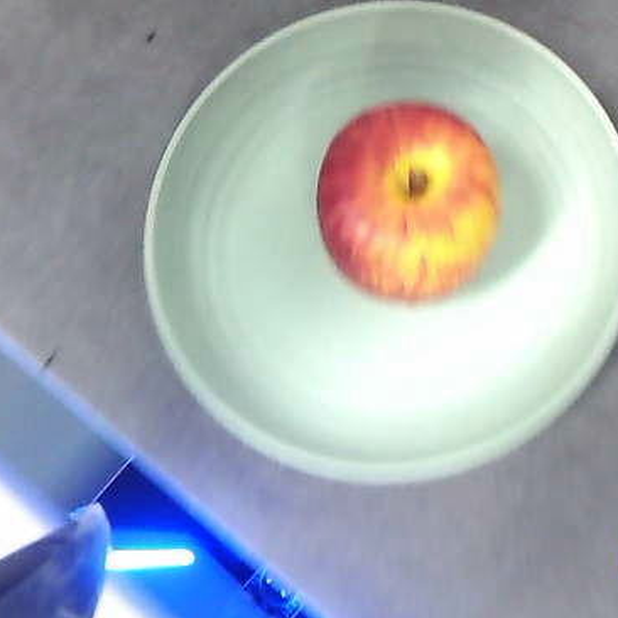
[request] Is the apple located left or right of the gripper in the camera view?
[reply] Right
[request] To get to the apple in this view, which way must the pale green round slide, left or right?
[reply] Right
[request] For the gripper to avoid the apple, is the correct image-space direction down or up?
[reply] Down
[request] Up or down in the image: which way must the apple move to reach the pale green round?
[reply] Down
